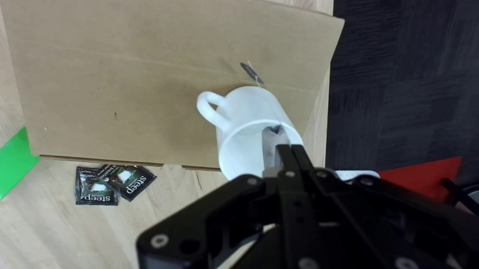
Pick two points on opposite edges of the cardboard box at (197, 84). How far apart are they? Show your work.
Actual size ≈ 31.8 cm
Endpoints: (17, 84), (320, 84)
Size in pixels = 320 - 17 = 303 px
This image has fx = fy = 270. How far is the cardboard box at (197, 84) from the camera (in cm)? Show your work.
Distance from the camera = focal length × actual size / size in pixels = 270 × 31.8 / 303 = 28.3 cm
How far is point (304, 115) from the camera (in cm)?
34.2
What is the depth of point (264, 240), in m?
0.09
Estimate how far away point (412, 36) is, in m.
1.34
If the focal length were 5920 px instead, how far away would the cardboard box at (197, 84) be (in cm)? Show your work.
Distance from the camera = focal length × actual size / size in pixels = 5920 × 31.8 / 303 = 621.3 cm
